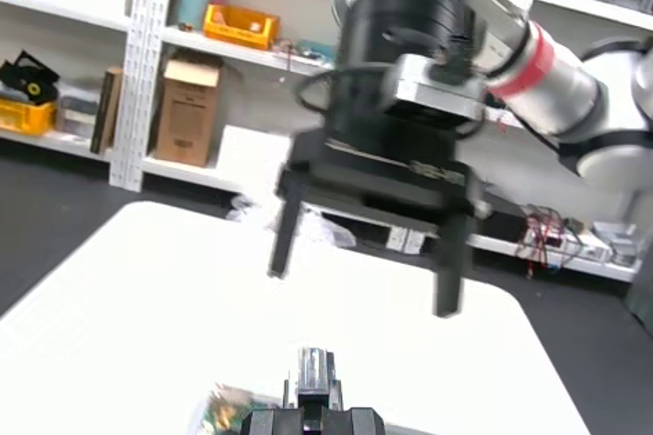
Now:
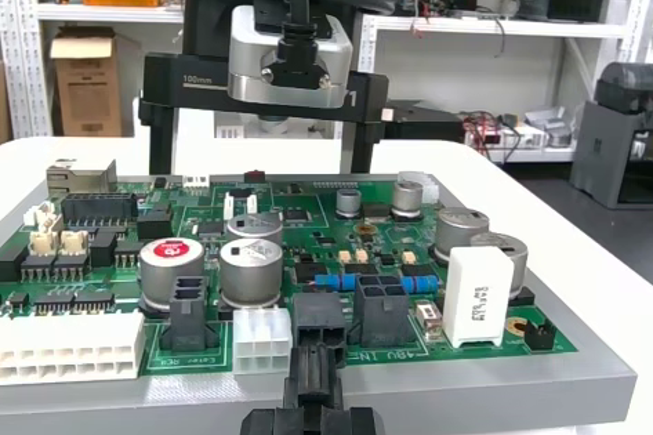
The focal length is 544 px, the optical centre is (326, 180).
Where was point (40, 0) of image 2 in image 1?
[167, 23]
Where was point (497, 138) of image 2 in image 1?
[559, 242]
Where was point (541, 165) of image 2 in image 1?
[598, 278]
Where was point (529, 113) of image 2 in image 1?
[597, 223]
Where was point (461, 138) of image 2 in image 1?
[522, 234]
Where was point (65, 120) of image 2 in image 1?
[162, 132]
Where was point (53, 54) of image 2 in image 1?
[167, 74]
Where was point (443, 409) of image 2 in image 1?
out of view
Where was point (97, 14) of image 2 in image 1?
[213, 46]
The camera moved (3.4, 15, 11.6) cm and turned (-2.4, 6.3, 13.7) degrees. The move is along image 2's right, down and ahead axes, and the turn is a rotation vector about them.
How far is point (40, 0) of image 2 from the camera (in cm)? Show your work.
In image 1: (167, 23)
Lens distortion: small
Without the rotation = (167, 23) rotated by (2.4, -6.3, -13.7) degrees = (60, 43)
Shift in y = 43 - 0 = 43 px
Pixels from centre = 43 - 180 = -137 px
Depth = (focal length * move down - pixels from centre * move ahead) / shift = (544 * 15 - (-137) * 11.6) / 43 = (8160 - (-1589.2)) / 43 = 9749.2 / 43 = 226.7 cm
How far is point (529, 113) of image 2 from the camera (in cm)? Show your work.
In image 1: (597, 223)
Lens distortion: small
Without the rotation = (597, 223) rotated by (2.4, -6.3, -13.7) degrees = (526, 143)
Shift in y = 143 - 113 = 30 px
Pixels from centre = 143 - 180 = -37 px
Depth = (focal length * move down - pixels from centre * move ahead) / shift = (544 * 15 - (-37) * 11.6) / 30 = (8160 - (-429.2)) / 30 = 8589.2 / 30 = 286.3 cm
